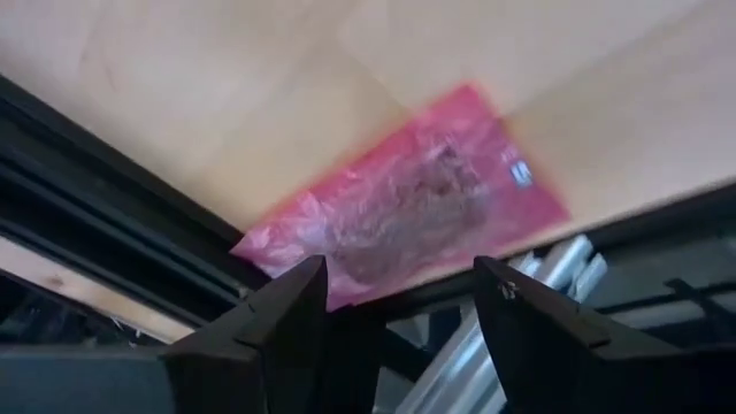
1. How much must you move, and which ways, to put your fingers on the pink-red packet (cm)?
Head 1.3 centimetres to the right, 1.7 centimetres up and 2.2 centimetres forward.
